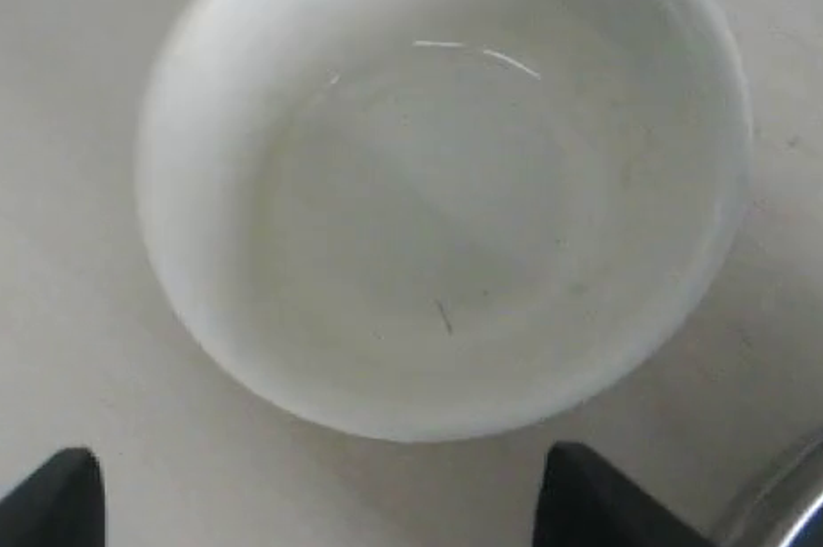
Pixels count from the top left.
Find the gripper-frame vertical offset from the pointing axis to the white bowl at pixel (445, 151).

Up 21 mm.

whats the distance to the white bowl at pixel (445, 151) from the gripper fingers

~138 mm.

